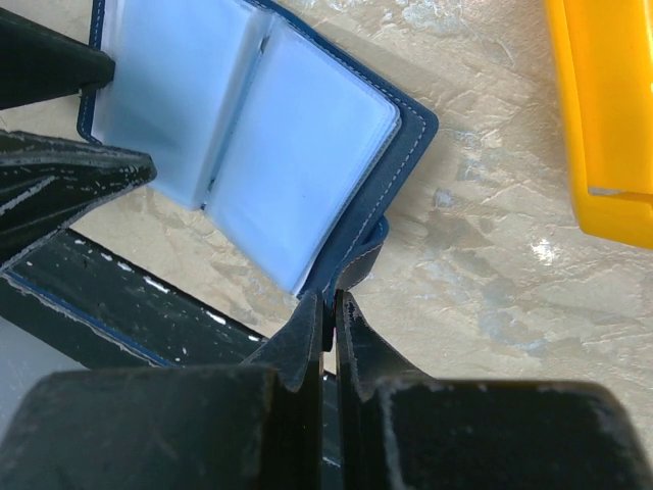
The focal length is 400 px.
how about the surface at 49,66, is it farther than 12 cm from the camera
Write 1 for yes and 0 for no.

1

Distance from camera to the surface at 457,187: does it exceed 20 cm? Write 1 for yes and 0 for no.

0

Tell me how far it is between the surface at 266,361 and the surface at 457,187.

Approx. 11.7 cm

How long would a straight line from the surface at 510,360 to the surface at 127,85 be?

Approx. 22.1 cm

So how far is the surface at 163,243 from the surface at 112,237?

Approx. 3.8 cm

